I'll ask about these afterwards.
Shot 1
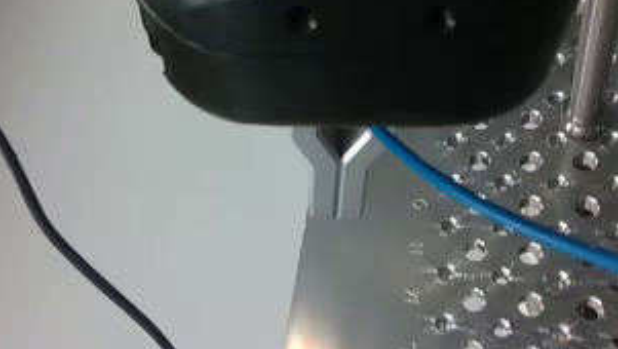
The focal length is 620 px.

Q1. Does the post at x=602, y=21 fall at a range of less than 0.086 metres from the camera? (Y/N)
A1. N.

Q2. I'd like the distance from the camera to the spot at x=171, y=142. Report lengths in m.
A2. I'd say 0.317 metres.

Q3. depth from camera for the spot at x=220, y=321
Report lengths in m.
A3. Roughly 0.265 metres.

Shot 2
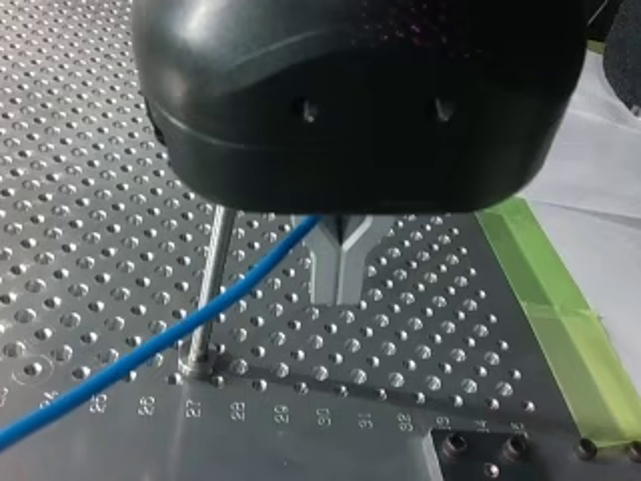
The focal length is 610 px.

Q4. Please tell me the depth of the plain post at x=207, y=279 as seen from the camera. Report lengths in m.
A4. About 0.245 metres.

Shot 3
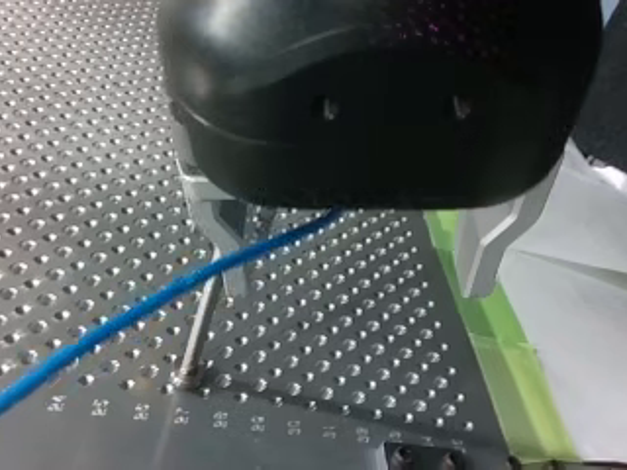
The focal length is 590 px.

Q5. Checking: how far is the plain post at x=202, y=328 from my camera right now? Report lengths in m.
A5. Depth: 0.293 metres.

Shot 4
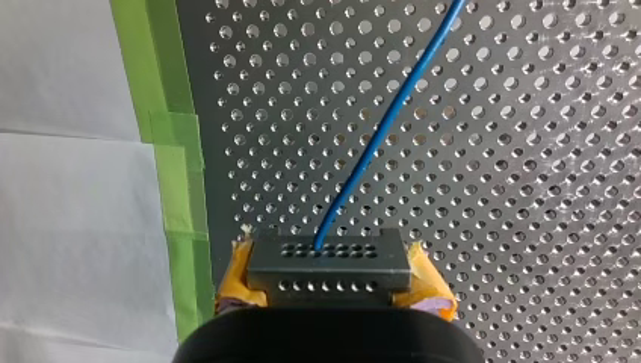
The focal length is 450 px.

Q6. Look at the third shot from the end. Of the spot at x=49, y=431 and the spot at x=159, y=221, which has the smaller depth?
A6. Closer: the spot at x=49, y=431

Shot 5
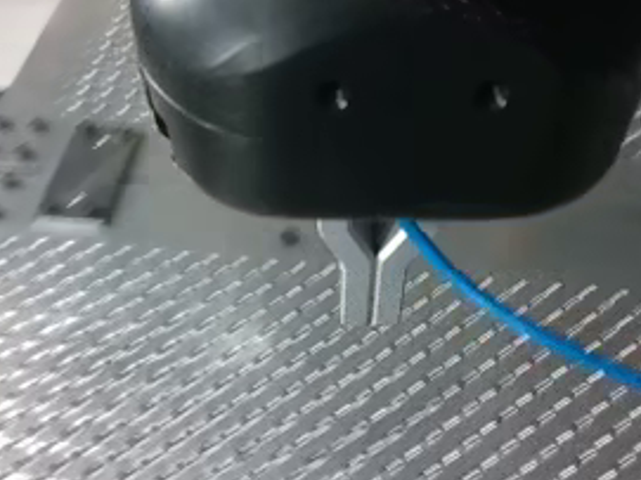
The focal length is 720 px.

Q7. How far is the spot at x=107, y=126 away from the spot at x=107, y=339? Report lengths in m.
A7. The distance is about 0.193 metres.

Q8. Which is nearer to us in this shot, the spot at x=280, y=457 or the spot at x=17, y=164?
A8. Should be the spot at x=280, y=457.

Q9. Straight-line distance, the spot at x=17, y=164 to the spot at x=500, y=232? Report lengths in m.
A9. Around 0.355 metres.

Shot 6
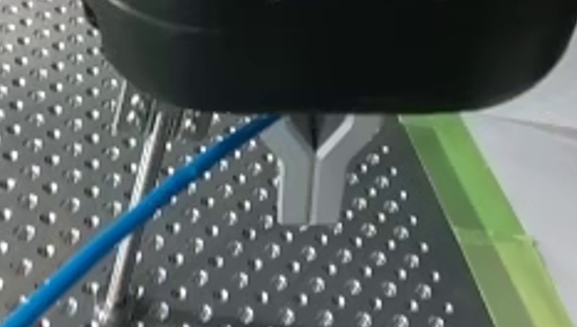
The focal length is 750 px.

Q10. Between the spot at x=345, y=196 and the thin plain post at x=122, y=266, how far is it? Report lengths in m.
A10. I get 0.164 metres.

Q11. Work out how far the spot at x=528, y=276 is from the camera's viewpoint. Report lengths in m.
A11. Somewhere near 0.428 metres.

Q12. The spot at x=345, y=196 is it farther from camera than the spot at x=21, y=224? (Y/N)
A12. Y.

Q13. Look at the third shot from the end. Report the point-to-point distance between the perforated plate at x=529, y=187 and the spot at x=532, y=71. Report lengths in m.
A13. They're about 0.089 metres apart.

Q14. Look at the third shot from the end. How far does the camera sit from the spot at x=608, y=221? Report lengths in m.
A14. Around 0.347 metres.

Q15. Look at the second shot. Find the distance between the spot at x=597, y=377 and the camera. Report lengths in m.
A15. About 0.346 metres from the camera.

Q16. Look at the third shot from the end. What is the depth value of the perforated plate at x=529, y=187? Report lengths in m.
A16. About 0.349 metres from the camera.

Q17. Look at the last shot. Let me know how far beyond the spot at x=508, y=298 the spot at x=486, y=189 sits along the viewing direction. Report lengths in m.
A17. The spot at x=486, y=189 sits 0.067 metres further back.

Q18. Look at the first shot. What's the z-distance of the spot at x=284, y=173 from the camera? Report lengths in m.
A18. Somewhere near 0.289 metres.

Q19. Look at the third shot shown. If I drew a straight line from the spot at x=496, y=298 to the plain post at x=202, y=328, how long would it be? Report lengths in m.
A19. Around 0.263 metres, point to point.

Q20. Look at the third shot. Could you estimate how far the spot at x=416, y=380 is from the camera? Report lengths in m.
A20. Roughly 0.373 metres from the viewpoint.

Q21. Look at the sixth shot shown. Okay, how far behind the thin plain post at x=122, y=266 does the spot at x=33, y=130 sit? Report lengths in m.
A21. About 0.088 metres further away.

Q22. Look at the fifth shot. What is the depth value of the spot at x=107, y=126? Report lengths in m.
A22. The depth is 0.560 metres.

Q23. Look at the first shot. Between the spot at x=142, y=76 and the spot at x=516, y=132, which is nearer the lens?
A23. I'd say the spot at x=516, y=132.

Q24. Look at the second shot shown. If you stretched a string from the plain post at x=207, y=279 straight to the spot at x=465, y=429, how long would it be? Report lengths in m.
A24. Roughly 0.146 metres.

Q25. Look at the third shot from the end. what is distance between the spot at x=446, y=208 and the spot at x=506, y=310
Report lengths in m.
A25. About 0.112 metres apart.

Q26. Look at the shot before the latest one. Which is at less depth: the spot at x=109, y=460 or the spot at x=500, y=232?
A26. Going with the spot at x=109, y=460.

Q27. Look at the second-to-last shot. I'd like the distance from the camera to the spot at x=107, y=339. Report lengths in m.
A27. The camera is 0.441 metres from the spot at x=107, y=339.

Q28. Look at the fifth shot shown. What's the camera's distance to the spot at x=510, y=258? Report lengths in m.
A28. Maybe 0.463 metres.

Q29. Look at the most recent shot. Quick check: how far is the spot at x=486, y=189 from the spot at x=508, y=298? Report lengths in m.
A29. Looks like 0.087 metres.

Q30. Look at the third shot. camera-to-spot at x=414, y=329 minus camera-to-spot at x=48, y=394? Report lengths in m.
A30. About 0.119 metres further away.

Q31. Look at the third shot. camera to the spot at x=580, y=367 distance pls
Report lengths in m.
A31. I'd say 0.436 metres.

